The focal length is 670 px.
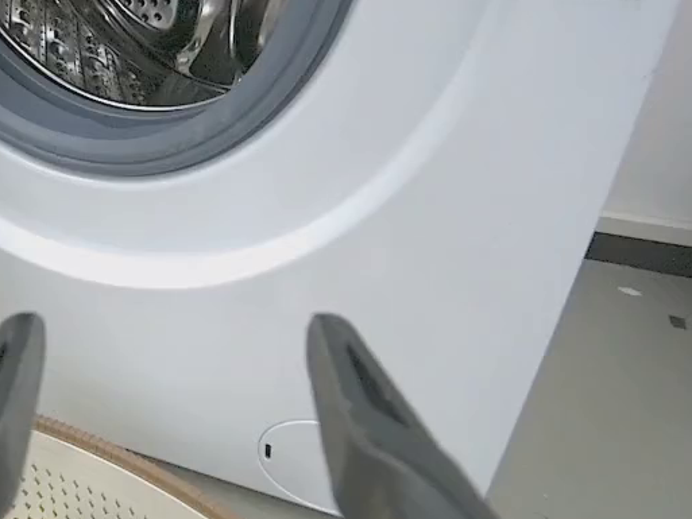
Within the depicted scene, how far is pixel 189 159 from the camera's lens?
1.363 ft

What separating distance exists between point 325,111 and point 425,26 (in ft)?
0.22

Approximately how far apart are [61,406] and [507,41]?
0.46 meters

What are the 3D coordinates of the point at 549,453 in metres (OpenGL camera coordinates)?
(0.191, -0.188, -0.699)

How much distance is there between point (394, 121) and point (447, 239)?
71mm

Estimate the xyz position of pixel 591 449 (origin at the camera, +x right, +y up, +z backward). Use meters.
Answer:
(0.231, -0.185, -0.710)

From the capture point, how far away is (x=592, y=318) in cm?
87.8

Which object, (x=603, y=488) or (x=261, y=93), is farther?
(x=603, y=488)

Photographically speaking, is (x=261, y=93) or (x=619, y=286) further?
(x=619, y=286)

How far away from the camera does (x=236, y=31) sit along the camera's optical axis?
2.450 ft

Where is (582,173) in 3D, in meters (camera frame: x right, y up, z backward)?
(0.110, 0.041, -0.362)

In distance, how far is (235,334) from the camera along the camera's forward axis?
46.8cm

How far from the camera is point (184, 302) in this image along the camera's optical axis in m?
0.46

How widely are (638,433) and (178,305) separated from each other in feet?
1.65

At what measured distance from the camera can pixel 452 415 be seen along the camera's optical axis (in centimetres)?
46.9

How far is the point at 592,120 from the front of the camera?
34.7cm

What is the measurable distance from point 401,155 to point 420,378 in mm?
152

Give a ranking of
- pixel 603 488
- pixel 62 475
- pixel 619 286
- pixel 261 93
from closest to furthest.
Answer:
pixel 261 93 < pixel 62 475 < pixel 603 488 < pixel 619 286

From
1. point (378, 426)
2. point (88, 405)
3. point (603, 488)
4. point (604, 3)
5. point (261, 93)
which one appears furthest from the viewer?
point (603, 488)

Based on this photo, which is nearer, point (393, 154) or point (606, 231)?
point (393, 154)

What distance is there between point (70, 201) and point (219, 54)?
0.37 meters

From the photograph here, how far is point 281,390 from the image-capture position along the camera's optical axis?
49.0 cm

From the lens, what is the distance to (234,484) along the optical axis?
1.953 ft
